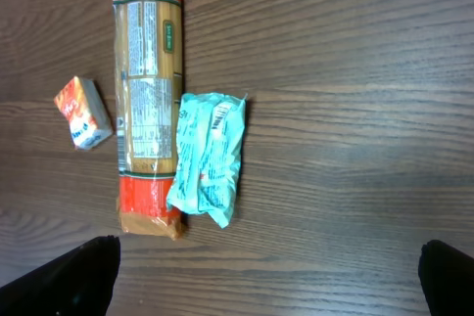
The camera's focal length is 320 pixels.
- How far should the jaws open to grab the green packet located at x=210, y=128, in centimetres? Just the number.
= 6.1
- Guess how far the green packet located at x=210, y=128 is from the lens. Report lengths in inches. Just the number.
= 12.0
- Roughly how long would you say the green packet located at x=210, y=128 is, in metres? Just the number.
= 0.119
